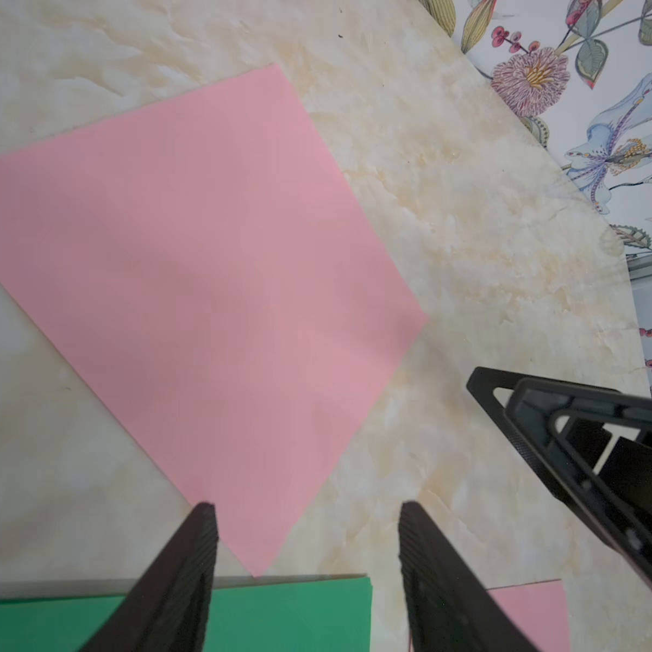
**Question:** Looking through the gripper camera, what's the vertical distance between the gripper's aim line and the pink paper near (171, 232)? Tell me briefly.
**Answer:** 0.045 m up.

**Question:** What left/right and up/down correction puts the green paper near (306, 616) dead ahead of the jaws? Answer in a sentence.
**Answer:** Translate 0.002 m left and 0.102 m down.

**Question:** Which way must you shift to be aligned with the pink paper near (171, 232): left or right? Tell me briefly.
**Answer:** Left, I think.

**Question:** How far forward, along the gripper's axis, is the pink paper near (171, 232) from the tips of the jaws? Tell me briefly.
**Answer:** The pink paper near (171, 232): 0.105 m.

